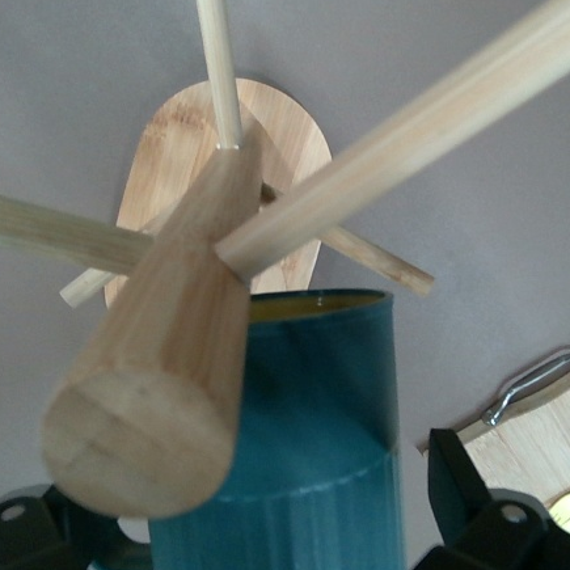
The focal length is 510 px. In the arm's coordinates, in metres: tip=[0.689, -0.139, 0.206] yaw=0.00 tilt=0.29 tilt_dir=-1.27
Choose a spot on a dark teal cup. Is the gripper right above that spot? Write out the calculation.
Dark teal cup: at (305, 503)
Going straight down, the gripper lands at: (270, 249)
Offset right in the picture ≈ 0.006 m
Offset up in the picture ≈ 0.022 m, after correcting for the viewing angle (in raw pixels, the point is below the landing spot)
Picture right, in the arm's axes = (cos(yaw), sin(yaw)) = (cos(0.00), sin(0.00)) = (1.000, 0.000)
Picture up, in the arm's axes = (-sin(yaw), cos(yaw)) = (0.000, 1.000)
Move = offset right · picture right + offset up · picture up = 0.006 · (1.000, 0.000) + 0.022 · (0.000, 1.000) = (0.006, 0.022) m
Goal = tip + move = (0.689, -0.139) + (0.006, 0.022) = (0.695, -0.117) m
Distance to move = √(0.006² + 0.022²) = 0.023 m
Lined up (within 0.02 m)? 0.023 ≥ 0.02, so no
